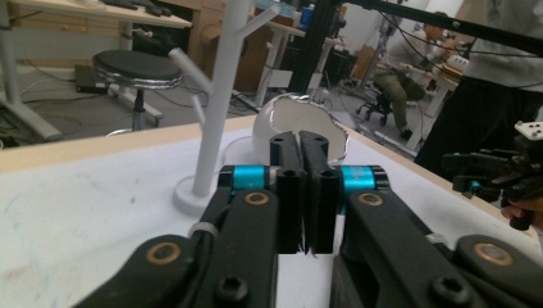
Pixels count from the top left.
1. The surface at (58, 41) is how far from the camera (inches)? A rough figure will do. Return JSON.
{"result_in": 54}
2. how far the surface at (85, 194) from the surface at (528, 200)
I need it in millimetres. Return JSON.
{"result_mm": 549}
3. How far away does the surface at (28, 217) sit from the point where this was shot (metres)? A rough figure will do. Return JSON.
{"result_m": 0.24}
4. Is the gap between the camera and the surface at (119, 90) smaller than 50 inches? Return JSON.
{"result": false}
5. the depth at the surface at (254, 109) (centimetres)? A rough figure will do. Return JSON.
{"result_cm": 240}
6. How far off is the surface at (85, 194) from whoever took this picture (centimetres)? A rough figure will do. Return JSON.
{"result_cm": 28}
